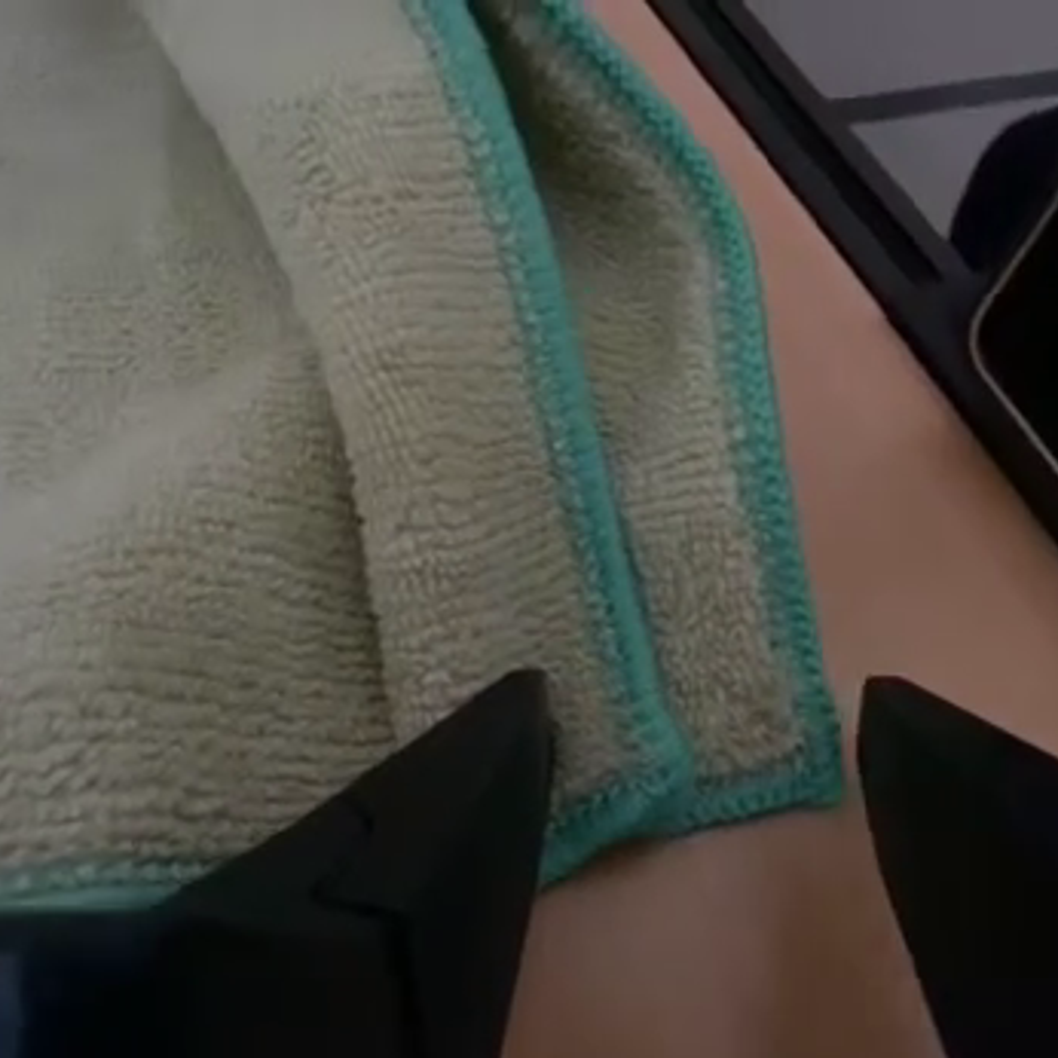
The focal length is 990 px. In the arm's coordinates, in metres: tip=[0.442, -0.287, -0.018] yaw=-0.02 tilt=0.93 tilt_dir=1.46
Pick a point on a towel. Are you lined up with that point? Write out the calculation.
Towel: at (209, 408)
Where the gripper would land if it went straight down: (720, 734)
Error right in the image ≈ -0.060 m
Error up in the image ≈ 0.033 m
Image right, in the arm's axes = (cos(yaw), sin(yaw)) = (cos(-0.02), sin(-0.02)) = (1.000, -0.020)
Image up, in the arm's axes = (-sin(yaw), cos(yaw)) = (0.020, 1.000)
Move = error right · image right + error up · image up = -0.060 · (1.000, -0.020) + 0.033 · (0.020, 1.000) = (-0.059, 0.034) m
Target = tip + move = (0.442, -0.287) + (-0.059, 0.034) = (0.383, -0.253) m
Length of the move = √((-0.059)² + 0.034²) = 0.068 m
Lined up (within 0.02 m)? 0.068 ≥ 0.02, so no
